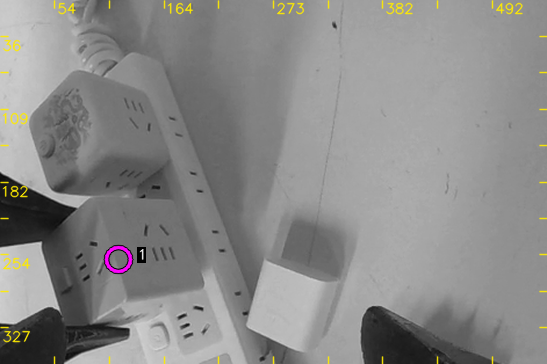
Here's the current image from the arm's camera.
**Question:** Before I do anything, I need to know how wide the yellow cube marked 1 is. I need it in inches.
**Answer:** 3.1 inches.

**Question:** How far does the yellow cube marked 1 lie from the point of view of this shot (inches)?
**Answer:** 10.0 inches.

